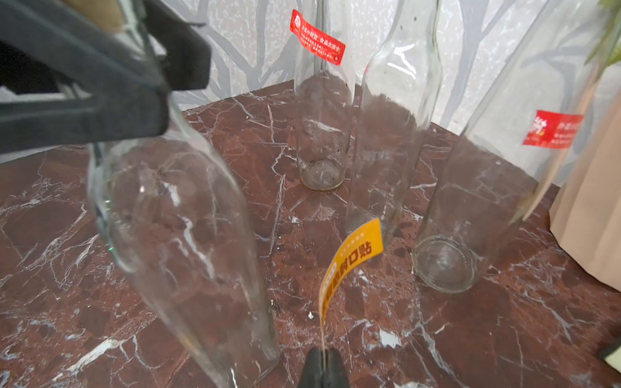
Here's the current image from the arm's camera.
quick q: the spot at pixel (125, 377) farther from cam than the spot at pixel (544, 264)? Return a boolean.
false
Let me check the distance from the spot at pixel (419, 209) to the spot at pixel (543, 41).
~24 cm
Compute the depth of the spot at pixel (543, 41) in camera coordinates.
~16 cm
Which one is closer up, the spot at pixel (557, 108) or the spot at pixel (419, 209)?
the spot at pixel (557, 108)
How much distance separates the camera from the spot at pixel (102, 84)?
~7 cm
